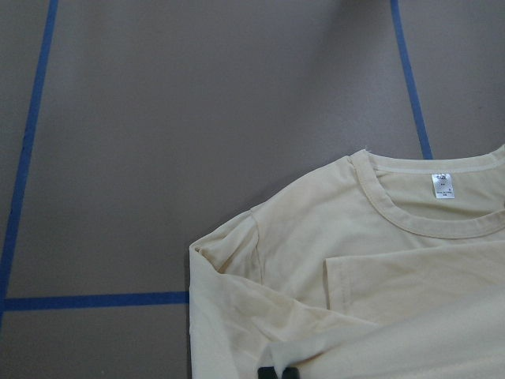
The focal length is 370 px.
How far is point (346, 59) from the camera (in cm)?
41.3
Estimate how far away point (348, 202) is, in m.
0.35
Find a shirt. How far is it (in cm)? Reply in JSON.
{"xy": [355, 275], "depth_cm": 32.8}
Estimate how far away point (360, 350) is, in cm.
20.1
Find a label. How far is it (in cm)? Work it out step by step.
Pixel: (443, 181)
Edges: (441, 173), (445, 198)
Size in pixels = sqrt((445 - 441)^2 + (198 - 173)^2) = 25 px
True size: about 2.6 cm
Distance = focal length * true size / size in pixels = 370 * 2.6 / 25 = 38.5 cm
